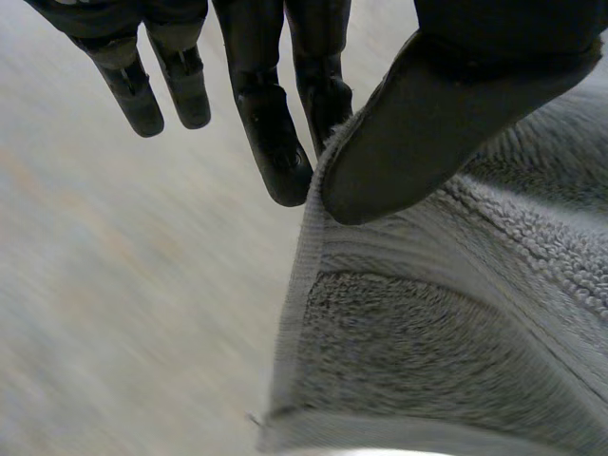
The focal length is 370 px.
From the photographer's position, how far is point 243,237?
56.7cm

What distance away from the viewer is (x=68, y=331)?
0.50 metres

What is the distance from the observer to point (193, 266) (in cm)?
54.5

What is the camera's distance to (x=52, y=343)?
1.615 feet

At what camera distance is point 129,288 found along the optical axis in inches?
20.53

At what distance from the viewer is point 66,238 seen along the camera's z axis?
513mm

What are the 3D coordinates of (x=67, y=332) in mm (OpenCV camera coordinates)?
(-319, 137, 498)

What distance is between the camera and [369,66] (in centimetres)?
66.4

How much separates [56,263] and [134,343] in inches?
6.00

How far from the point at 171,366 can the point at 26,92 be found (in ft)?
1.46

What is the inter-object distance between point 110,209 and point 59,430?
298 mm

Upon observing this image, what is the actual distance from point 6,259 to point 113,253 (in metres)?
0.13

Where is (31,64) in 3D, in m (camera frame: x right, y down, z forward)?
(-0.400, -0.245, 0.542)

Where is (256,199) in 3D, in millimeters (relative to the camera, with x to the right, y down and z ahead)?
(-74, -49, 581)

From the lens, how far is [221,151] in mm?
578

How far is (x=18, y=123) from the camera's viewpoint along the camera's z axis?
0.53m

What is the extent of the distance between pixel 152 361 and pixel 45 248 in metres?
0.21

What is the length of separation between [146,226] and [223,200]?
0.382 ft
